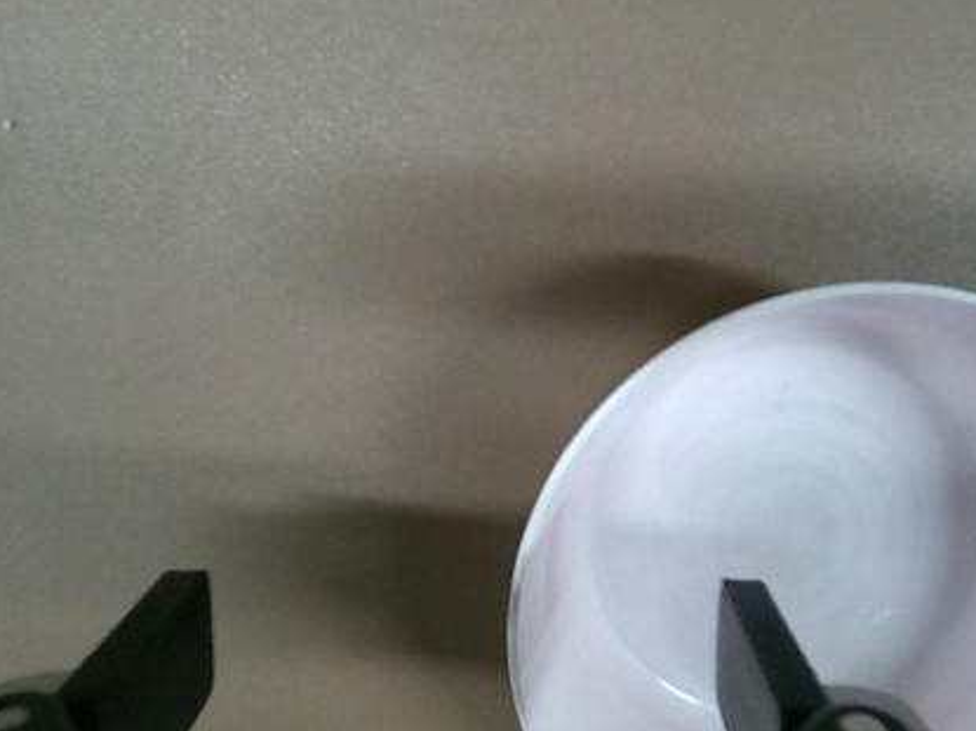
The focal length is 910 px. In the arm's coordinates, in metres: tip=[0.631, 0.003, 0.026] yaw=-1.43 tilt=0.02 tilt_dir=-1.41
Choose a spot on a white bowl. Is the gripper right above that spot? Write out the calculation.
White bowl: at (972, 518)
Where the gripper would land: (472, 570)
Gap right in the image ≈ 0.106 m
Gap up in the image ≈ 0.010 m
Image right, in the arm's axes = (cos(yaw), sin(yaw)) = (cos(-1.43), sin(-1.43)) = (0.140, -0.990)
Image up, in the arm's axes = (-sin(yaw), cos(yaw)) = (0.990, 0.140)
Move = gap right × image right + gap up × image up = 0.106 × (0.140, -0.990) + 0.010 × (0.990, 0.140) = (0.025, -0.104) m
New position = tip + move = (0.631, 0.003) + (0.025, -0.104) = (0.656, -0.101) m
Length of the move = √(0.025² + (-0.104)²) = 0.107 m
Lined up (within 0.02 m)? 0.107 ≥ 0.02, so no
